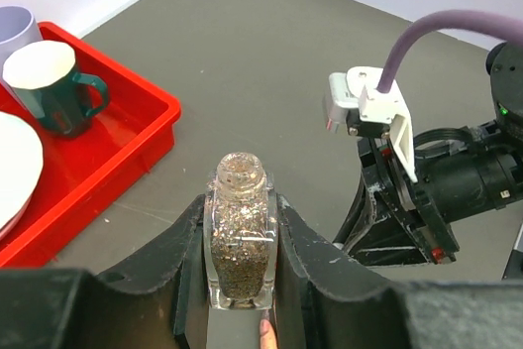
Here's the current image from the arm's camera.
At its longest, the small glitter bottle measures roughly 46 mm.
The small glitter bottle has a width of 20 mm.
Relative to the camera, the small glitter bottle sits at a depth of 104 mm.
